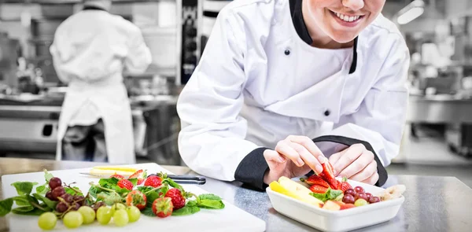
<question>How far from the camera would you say the fresh herb leaf seen at 327,195 is? (Unit: m) Roughly is fine.</question>
<answer>1.03 metres.</answer>
<question>the black cuff seen at 352,142, width
(Unit: m) Roughly is fine.</question>
<answer>0.14 metres.</answer>
<question>wondering how long the fresh herb leaf seen at 327,195 is
(Unit: m) Roughly is fine.</question>
<answer>0.05 metres.</answer>
